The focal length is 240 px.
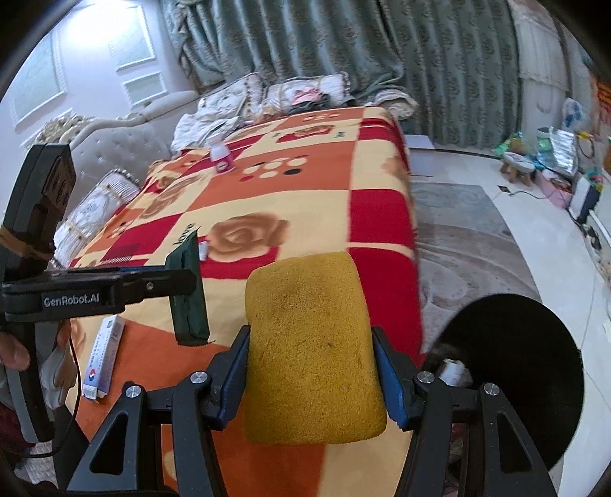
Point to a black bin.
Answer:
(535, 367)

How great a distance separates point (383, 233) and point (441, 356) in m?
0.17

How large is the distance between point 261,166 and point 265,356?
49.0cm

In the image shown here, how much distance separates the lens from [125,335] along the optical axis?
23.8 centimetres

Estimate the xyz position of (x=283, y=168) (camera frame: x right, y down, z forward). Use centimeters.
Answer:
(-4.9, -21.3, 45.3)

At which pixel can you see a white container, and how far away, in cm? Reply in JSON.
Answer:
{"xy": [453, 373], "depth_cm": 25.9}

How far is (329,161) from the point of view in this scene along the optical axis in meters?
0.43

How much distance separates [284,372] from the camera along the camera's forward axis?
3.66 inches

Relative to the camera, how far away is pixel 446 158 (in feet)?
4.60

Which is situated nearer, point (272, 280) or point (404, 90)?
point (272, 280)

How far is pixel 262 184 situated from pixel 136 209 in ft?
2.23

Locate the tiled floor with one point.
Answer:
(535,229)

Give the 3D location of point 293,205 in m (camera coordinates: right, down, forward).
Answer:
(-0.021, -0.098, 0.339)

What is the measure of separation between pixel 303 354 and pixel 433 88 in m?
2.14

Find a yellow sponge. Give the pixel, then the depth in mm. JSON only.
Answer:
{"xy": [311, 344], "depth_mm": 98}

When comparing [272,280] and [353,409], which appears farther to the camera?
[272,280]

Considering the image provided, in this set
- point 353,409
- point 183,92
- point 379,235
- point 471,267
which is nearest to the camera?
point 353,409

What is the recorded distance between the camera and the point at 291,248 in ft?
0.90

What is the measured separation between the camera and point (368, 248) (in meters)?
0.25

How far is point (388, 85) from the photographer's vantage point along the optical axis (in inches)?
47.55

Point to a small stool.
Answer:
[518,166]

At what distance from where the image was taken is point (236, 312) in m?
0.23
